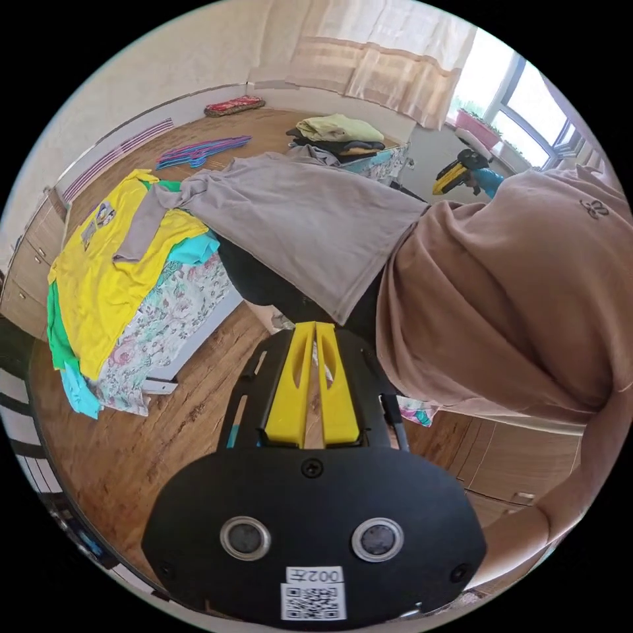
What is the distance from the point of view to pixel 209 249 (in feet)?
1.244

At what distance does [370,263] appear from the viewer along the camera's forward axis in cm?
26.7

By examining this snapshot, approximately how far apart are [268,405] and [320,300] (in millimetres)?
201

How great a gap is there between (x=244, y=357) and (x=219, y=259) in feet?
1.755

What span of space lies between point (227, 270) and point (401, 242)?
0.418 meters

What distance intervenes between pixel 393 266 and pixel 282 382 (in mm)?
253

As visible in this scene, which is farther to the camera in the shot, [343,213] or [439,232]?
[343,213]

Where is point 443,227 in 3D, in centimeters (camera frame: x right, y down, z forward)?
(18.6, -14.1, 22.1)

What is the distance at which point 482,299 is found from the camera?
15.8 centimetres

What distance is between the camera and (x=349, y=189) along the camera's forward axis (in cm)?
37.8

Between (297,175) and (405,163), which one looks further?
(405,163)

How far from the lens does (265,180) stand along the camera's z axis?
469mm

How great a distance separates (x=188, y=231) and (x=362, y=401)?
473mm

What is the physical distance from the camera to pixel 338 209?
1.121ft

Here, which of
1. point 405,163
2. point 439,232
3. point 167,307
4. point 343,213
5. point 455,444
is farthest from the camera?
point 405,163

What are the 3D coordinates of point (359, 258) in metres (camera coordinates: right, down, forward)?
(0.063, -0.097, 0.272)

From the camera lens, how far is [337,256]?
0.278m

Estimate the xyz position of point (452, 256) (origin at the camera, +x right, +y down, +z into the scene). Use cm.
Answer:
(17.1, -8.4, 19.6)

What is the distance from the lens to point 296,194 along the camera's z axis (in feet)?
1.305

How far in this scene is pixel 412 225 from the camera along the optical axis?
0.959 ft

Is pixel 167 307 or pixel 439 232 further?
pixel 167 307

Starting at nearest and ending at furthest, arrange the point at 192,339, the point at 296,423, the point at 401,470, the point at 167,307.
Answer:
the point at 401,470 → the point at 296,423 → the point at 167,307 → the point at 192,339

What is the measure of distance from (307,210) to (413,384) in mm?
373
